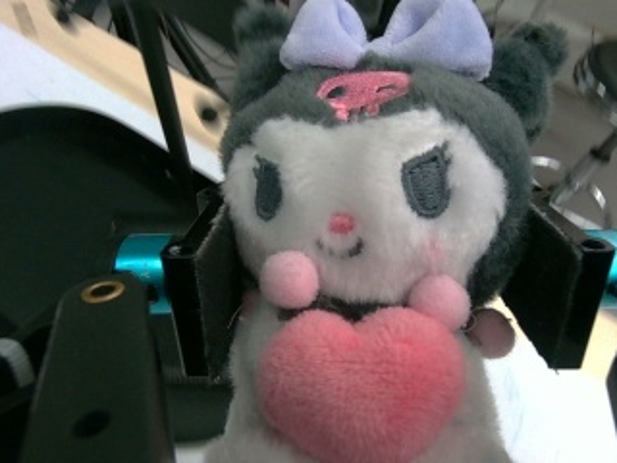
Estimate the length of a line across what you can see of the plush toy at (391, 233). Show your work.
Actual size: about 6.3 cm
Endpoints: (218, 225), (520, 240)
Size in pixels = sqrt((520 - 218)^2 + (240 - 225)^2) = 302 px
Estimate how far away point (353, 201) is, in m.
0.077
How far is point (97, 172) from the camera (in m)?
0.313
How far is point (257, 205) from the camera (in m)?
0.084
